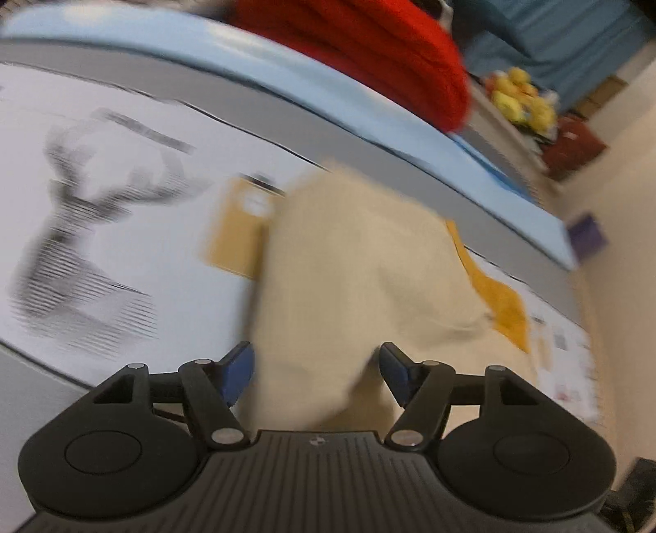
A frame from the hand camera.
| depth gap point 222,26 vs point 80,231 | 202 millimeters |
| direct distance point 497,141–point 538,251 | 624 millimeters |
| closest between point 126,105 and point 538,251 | Point 126,105 |
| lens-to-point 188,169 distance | 288 millimeters |
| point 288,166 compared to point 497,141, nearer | Point 288,166 |
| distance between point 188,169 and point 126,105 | 147 millimeters |
